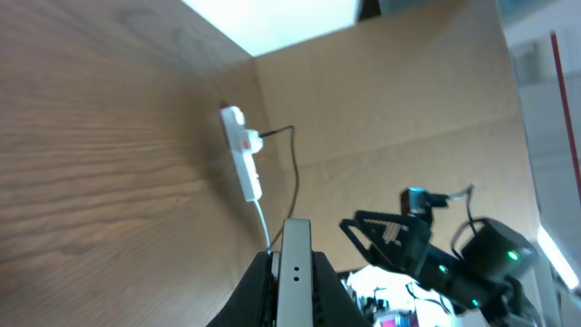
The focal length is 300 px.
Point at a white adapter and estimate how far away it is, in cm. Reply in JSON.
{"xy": [245, 140], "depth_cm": 60.1}
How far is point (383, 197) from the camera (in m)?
0.979
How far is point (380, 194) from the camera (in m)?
0.980
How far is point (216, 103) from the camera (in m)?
0.611
